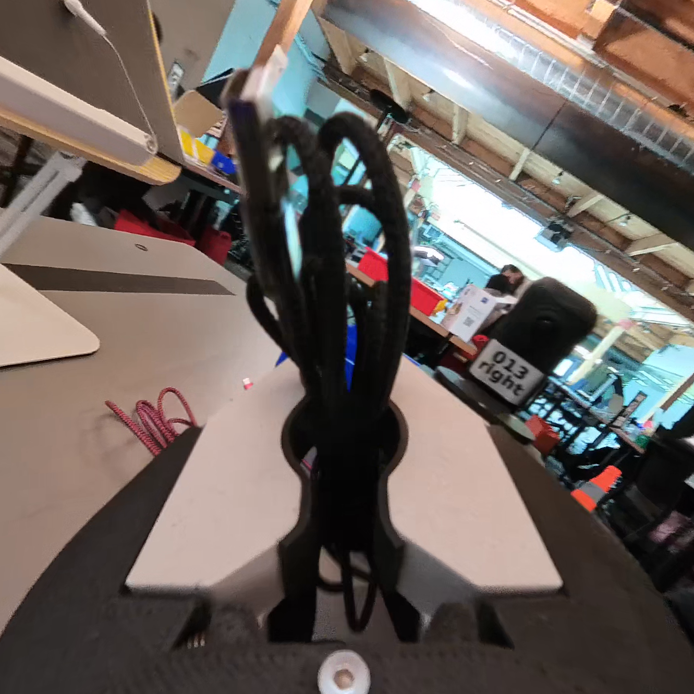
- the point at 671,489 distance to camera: 2.04 metres
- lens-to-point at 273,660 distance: 0.05 metres
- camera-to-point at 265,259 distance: 0.08 metres
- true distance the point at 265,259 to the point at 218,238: 3.70 metres
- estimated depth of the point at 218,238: 3.53 metres
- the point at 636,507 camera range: 2.25 metres
